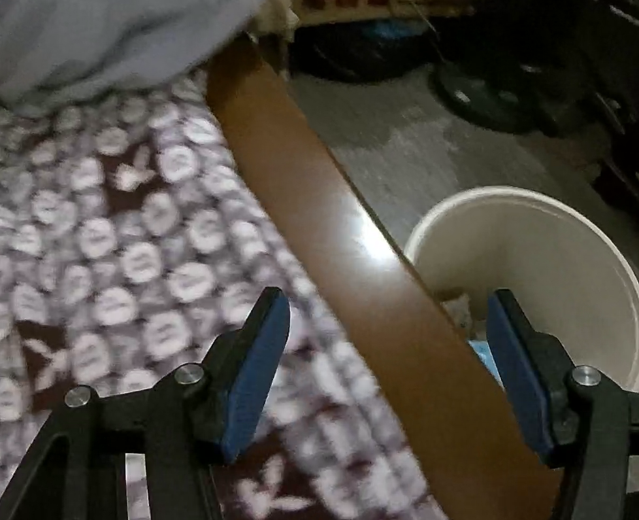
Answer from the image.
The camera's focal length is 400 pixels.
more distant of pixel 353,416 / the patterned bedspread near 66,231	the patterned bedspread near 66,231
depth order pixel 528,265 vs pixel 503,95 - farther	pixel 503,95
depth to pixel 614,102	969 mm
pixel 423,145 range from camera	947 mm
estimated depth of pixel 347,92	1038 mm
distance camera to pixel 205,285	226 mm
